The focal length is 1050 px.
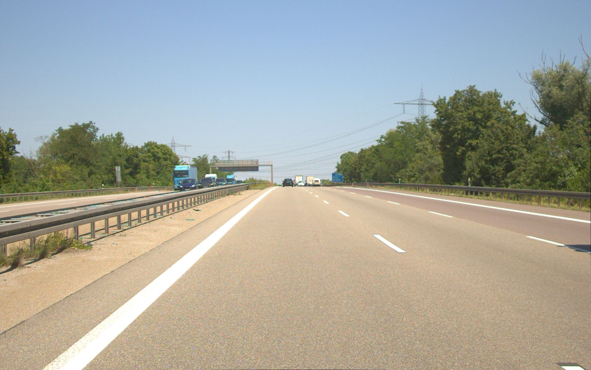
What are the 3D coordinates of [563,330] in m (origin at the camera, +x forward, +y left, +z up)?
(10.33, -2.64, -1.45)

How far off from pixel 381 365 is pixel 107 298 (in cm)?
505

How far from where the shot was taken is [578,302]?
12.7 m

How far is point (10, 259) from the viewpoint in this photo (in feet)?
55.6

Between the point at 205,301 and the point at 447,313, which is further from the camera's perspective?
the point at 205,301

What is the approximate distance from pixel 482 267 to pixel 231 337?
327 inches

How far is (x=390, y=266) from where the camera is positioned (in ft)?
56.3

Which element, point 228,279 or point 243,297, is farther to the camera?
point 228,279

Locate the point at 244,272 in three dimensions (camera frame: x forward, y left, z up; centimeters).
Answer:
(1597, 75, -137)

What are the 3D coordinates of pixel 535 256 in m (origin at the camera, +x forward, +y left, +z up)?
(19.48, -4.46, -1.39)

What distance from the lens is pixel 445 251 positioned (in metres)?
20.6

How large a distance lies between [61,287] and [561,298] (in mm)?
6439

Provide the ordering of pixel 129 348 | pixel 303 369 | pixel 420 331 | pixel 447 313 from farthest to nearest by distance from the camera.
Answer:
pixel 447 313 > pixel 420 331 > pixel 129 348 > pixel 303 369

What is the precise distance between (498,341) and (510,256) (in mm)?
10289

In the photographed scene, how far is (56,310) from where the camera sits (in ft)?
37.9

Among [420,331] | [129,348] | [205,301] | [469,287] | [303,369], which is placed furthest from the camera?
[469,287]

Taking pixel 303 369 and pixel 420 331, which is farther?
pixel 420 331

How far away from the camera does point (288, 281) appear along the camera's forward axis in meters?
14.8

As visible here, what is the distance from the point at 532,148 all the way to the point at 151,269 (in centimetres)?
5505

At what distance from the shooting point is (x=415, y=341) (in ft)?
31.2

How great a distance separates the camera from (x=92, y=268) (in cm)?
1664

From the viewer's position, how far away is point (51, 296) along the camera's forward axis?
12867mm

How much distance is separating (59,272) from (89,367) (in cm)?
809
